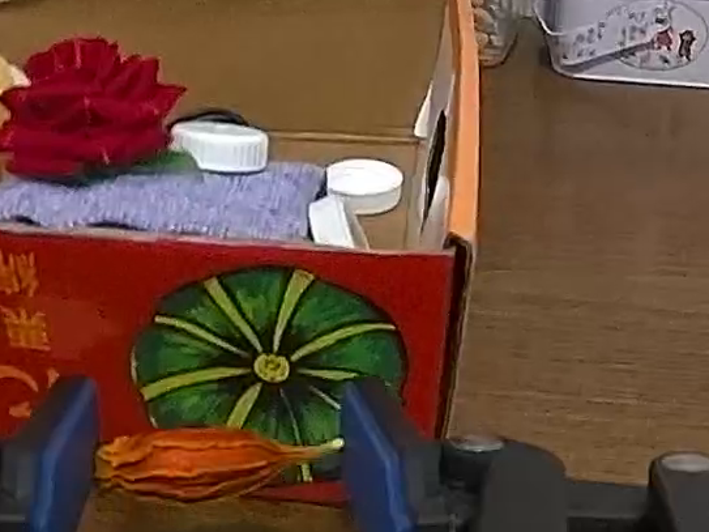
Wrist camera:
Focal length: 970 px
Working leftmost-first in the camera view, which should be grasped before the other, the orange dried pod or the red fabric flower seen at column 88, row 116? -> The red fabric flower.
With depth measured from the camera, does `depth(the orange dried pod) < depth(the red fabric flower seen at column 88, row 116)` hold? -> Yes.
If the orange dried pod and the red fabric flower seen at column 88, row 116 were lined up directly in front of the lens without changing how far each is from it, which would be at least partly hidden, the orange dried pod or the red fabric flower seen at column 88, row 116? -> The red fabric flower.
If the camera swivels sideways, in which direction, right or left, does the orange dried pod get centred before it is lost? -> Left.
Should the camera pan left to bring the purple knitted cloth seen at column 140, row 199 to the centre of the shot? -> Yes.
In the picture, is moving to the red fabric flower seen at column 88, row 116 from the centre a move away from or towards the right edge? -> Away from.
